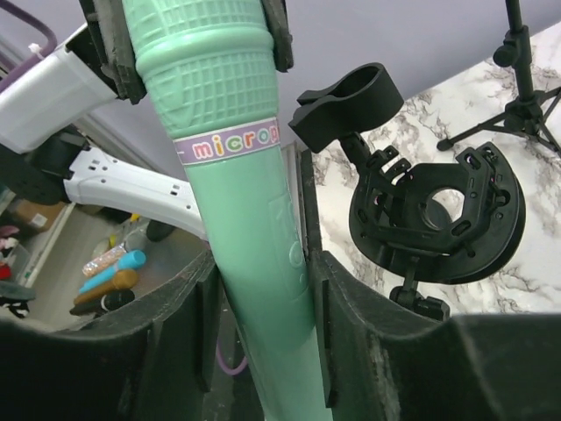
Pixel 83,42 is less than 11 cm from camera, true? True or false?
false

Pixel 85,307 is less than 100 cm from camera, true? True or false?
true

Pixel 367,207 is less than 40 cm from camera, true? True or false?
true

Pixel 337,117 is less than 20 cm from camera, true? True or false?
false

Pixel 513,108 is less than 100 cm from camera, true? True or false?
true

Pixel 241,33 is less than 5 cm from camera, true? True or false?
false

